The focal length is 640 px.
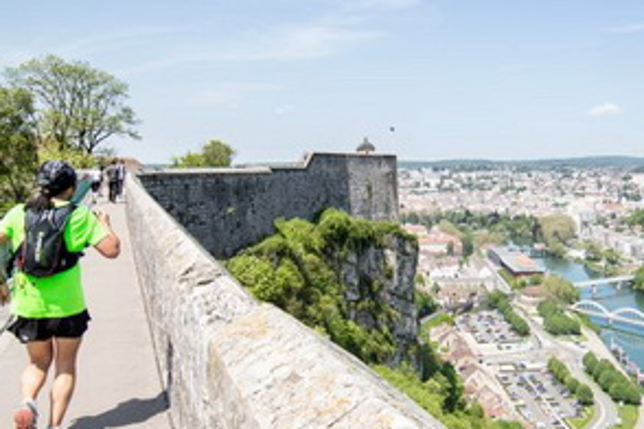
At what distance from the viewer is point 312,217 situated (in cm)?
2325

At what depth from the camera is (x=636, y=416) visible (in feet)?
148

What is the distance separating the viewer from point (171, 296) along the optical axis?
12.1ft

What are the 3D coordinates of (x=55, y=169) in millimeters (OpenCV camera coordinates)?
(-1466, -240, 3742)

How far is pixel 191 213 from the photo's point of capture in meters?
15.7

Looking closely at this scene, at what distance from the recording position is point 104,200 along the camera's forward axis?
23515mm

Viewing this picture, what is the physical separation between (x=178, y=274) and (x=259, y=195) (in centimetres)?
1581

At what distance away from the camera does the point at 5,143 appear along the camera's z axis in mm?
24462

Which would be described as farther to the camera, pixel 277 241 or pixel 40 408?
pixel 277 241

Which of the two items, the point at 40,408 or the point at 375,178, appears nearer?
the point at 40,408

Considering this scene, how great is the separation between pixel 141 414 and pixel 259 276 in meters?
10.6

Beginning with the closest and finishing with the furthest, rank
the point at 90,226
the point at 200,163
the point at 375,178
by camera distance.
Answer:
1. the point at 90,226
2. the point at 375,178
3. the point at 200,163

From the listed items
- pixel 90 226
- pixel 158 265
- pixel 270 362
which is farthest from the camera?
pixel 158 265

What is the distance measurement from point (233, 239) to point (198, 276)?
1451 cm

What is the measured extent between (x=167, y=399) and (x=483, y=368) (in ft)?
167

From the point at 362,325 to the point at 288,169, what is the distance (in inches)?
223

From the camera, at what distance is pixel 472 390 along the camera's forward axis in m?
41.9

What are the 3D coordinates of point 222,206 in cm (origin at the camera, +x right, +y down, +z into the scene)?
(-253, -16, 1706)

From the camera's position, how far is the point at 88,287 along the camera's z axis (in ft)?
30.2

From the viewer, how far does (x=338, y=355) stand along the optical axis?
2.00 meters

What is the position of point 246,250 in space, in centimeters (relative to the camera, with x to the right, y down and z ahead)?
(-200, 103, 1776)

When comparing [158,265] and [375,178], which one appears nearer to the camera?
[158,265]

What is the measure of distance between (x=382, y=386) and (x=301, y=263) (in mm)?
16411
